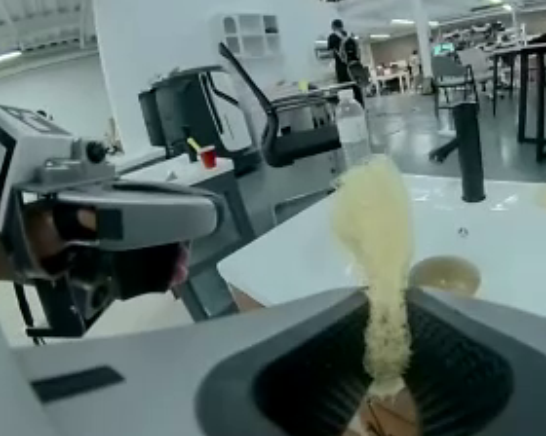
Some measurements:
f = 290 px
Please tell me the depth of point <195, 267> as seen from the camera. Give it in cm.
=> 128
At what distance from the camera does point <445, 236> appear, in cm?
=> 44
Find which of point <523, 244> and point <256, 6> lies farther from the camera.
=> point <256, 6>
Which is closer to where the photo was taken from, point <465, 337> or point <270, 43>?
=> point <465, 337>
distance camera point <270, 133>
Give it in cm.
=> 131
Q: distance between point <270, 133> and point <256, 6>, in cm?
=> 365
